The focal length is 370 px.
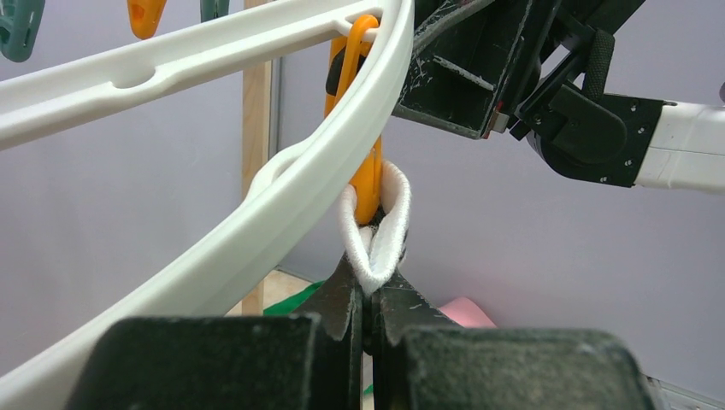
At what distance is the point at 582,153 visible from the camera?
0.753ft

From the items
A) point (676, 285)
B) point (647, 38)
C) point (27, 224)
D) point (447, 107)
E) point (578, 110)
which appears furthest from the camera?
point (676, 285)

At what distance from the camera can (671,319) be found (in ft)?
2.007

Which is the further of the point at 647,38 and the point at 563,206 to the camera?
the point at 563,206

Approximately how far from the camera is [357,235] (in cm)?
10.7

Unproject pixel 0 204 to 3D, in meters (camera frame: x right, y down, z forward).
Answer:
(-0.411, -0.001, 0.409)

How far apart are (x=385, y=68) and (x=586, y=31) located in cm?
19.9

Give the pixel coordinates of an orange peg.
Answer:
[368,166]

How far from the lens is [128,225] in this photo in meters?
0.556

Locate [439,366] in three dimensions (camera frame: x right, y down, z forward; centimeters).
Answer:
(0.6, 1.4, 3.1)

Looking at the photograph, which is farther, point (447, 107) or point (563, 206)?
point (563, 206)

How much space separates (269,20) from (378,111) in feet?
0.203

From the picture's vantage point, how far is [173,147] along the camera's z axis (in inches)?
23.56

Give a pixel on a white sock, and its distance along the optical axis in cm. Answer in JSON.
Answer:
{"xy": [382, 239], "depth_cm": 11.1}

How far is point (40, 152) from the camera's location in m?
0.431

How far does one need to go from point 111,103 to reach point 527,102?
0.730 feet

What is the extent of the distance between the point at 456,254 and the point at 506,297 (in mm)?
125

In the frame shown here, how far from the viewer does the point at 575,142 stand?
228mm

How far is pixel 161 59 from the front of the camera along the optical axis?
11.3 cm
